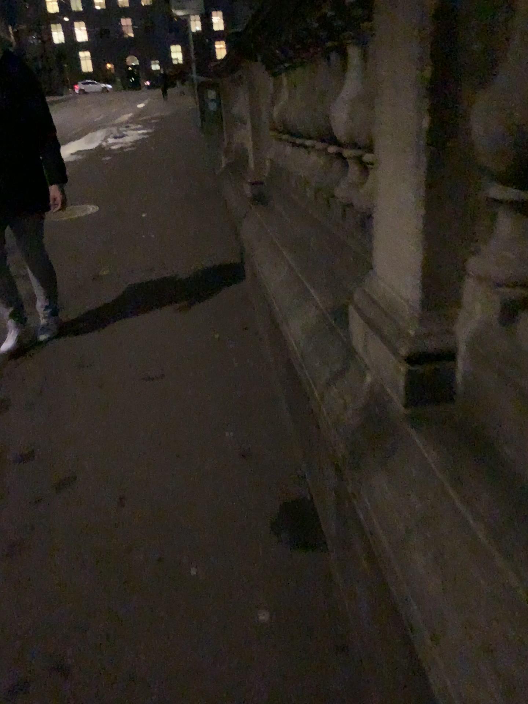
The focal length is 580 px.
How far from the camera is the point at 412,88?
3.54ft

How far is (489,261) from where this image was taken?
3.56 feet

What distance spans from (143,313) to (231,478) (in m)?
1.85

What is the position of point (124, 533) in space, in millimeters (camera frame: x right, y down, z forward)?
(-452, 615, 1897)

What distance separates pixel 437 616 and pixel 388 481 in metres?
0.30

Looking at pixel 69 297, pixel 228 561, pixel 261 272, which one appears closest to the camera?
pixel 228 561

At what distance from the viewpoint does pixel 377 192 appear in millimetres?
1535

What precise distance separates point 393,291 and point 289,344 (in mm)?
782

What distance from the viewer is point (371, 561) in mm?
1163

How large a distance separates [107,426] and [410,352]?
5.43ft

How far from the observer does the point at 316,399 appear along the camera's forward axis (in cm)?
165

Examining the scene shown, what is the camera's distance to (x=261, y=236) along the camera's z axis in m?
3.30

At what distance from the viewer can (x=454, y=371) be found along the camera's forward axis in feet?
3.75

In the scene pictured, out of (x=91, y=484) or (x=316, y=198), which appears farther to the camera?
(x=316, y=198)

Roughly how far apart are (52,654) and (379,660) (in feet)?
2.85

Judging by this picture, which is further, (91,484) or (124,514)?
(91,484)

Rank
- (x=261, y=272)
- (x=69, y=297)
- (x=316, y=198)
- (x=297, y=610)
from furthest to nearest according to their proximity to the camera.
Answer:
(x=69, y=297)
(x=261, y=272)
(x=316, y=198)
(x=297, y=610)

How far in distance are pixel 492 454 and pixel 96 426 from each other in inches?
73.4

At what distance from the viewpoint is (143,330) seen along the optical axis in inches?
135

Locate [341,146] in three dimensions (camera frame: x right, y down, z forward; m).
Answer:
(0.30, -0.77, 2.27)

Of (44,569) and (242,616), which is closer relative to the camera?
(242,616)

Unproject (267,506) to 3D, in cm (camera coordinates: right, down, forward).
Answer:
(1, 54, 194)

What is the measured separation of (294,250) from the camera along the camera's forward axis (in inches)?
105
